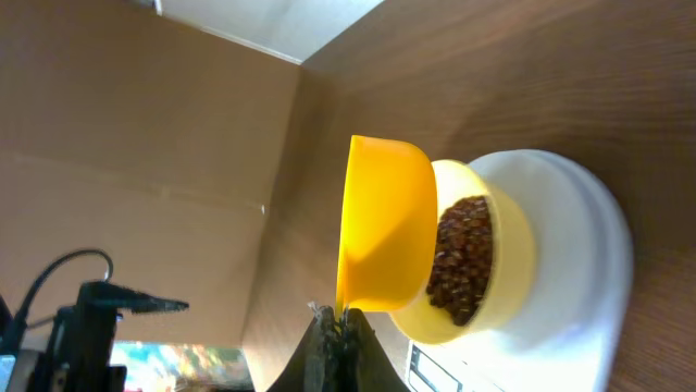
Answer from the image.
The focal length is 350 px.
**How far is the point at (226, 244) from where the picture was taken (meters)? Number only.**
0.960

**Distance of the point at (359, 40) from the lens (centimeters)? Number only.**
64.4

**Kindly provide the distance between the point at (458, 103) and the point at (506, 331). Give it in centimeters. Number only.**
23.2

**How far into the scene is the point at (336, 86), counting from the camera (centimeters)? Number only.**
70.2

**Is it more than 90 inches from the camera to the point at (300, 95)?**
Nope

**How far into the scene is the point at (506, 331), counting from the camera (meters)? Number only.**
0.220

